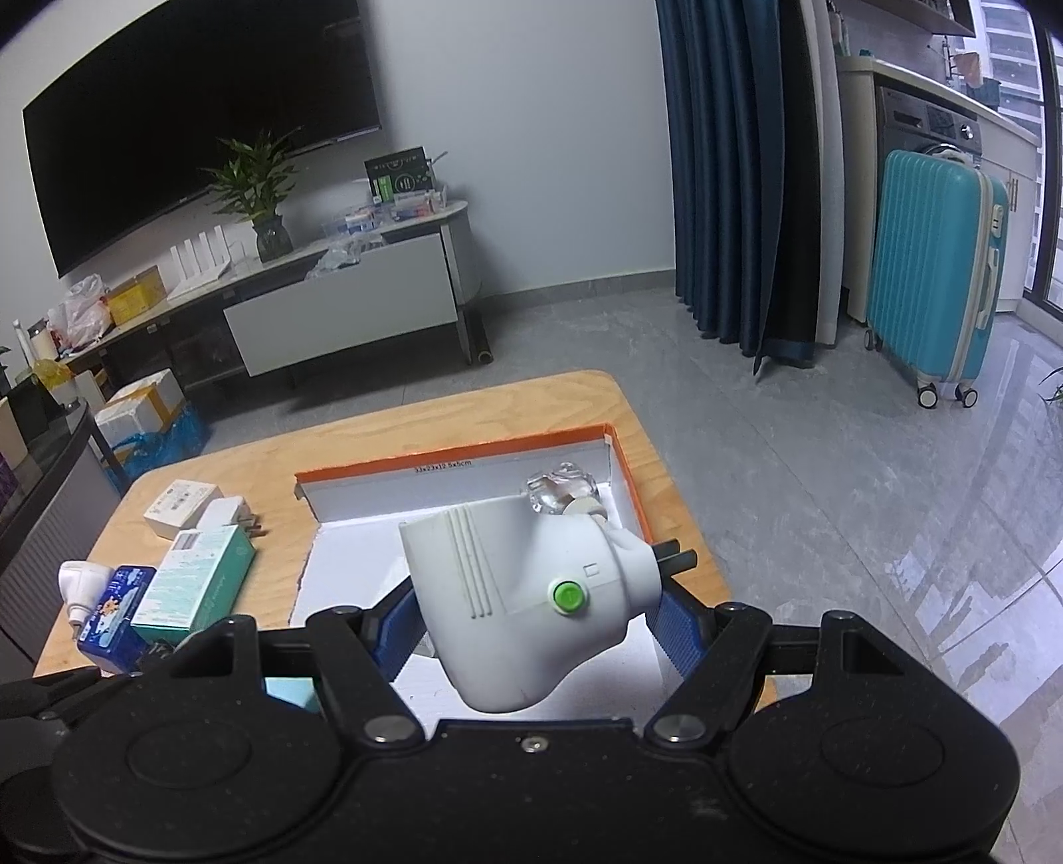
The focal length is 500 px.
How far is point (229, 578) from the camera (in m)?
0.295
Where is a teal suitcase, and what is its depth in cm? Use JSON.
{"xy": [913, 265], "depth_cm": 86.9}
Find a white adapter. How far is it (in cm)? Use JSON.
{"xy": [522, 592], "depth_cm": 10.3}
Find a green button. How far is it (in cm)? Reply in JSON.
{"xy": [570, 598], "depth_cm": 10.4}
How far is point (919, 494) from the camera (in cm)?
75.1
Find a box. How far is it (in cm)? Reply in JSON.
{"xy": [193, 589], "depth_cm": 26.9}
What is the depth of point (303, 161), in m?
1.192
